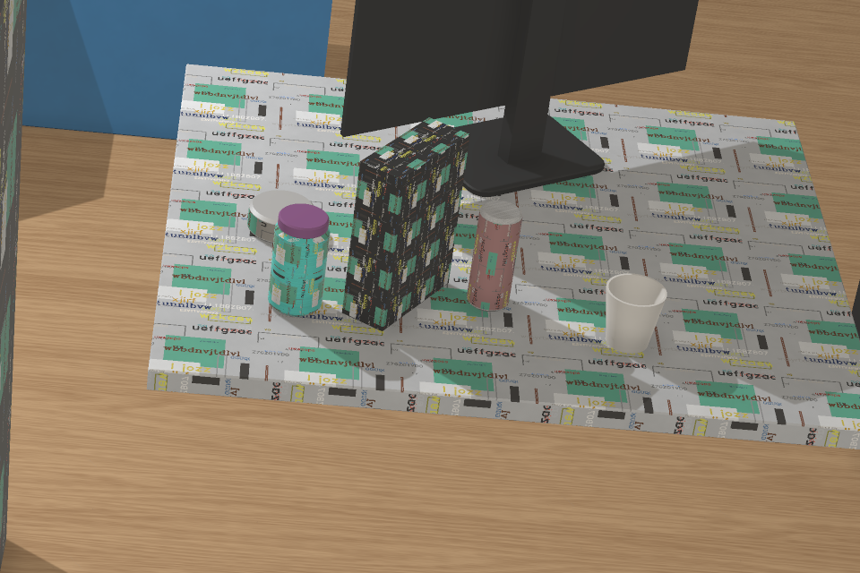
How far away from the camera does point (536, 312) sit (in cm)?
317.1

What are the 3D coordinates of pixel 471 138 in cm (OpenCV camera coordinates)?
(5.7, -20.4, 351.1)

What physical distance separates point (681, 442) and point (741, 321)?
1342 mm

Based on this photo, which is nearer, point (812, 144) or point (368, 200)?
point (368, 200)

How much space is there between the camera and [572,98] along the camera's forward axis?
5598 millimetres

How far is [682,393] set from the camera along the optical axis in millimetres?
3057

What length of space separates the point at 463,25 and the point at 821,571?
1384mm

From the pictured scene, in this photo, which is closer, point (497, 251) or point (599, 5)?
point (497, 251)

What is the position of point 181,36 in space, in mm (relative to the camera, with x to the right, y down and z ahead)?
(-497, -501, 5102)

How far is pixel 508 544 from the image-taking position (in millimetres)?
4221

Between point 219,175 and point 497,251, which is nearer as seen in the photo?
point 497,251

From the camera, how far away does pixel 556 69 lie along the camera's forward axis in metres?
3.457

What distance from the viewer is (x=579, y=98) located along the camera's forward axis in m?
5.602

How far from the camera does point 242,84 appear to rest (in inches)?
141.15

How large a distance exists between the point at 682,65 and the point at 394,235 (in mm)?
735

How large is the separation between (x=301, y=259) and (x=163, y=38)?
2.141m

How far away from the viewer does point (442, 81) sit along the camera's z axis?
3355 millimetres

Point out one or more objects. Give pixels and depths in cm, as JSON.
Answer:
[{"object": "monitor", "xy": [506, 68], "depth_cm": 340.6}, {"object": "cup", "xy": [632, 311], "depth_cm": 307.4}]
